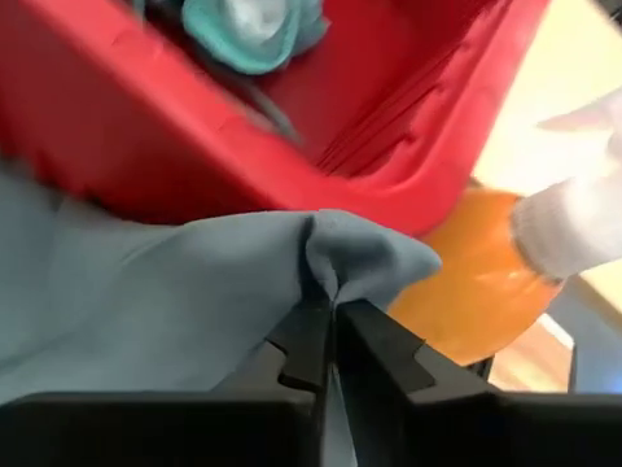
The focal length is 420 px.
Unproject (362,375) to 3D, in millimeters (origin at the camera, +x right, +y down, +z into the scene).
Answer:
(10, 27, 80)

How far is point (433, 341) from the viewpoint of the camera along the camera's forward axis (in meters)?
0.185

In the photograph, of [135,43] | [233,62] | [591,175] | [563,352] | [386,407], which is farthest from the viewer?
[563,352]

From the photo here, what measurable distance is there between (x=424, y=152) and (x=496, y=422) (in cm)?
11.2

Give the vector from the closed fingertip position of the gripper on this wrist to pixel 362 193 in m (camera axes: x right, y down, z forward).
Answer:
(0.009, -0.030, 0.009)

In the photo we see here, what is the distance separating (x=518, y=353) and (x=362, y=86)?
30.9 centimetres

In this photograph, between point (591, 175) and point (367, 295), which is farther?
point (591, 175)

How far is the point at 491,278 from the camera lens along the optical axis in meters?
0.180

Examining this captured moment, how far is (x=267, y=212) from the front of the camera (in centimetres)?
10.6

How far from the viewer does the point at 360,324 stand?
0.083 meters

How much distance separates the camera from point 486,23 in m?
0.190

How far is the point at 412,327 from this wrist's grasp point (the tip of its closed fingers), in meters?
0.087

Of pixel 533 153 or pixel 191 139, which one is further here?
pixel 533 153

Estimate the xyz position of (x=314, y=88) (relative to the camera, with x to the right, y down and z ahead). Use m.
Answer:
(0.002, -0.126, 0.366)

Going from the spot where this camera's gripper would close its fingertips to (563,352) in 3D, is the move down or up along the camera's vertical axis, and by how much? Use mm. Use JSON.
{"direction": "down", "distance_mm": 111}

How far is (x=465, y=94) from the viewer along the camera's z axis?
15.5 cm

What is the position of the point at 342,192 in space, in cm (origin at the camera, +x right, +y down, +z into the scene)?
(0.8, -1.1, 11.5)

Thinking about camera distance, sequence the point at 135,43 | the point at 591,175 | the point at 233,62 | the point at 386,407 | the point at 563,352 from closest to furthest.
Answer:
the point at 386,407 < the point at 135,43 < the point at 591,175 < the point at 233,62 < the point at 563,352

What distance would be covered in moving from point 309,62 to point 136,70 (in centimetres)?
30.3

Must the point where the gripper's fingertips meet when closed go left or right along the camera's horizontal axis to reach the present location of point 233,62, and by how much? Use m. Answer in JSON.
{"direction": "left", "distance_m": 0.062}

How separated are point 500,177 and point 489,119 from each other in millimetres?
380

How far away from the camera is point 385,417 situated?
6.8cm

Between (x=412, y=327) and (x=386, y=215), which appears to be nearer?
(x=386, y=215)

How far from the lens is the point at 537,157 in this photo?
55.1cm

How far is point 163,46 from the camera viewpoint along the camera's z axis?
0.102m

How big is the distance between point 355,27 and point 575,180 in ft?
1.038

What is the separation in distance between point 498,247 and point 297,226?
11.1cm
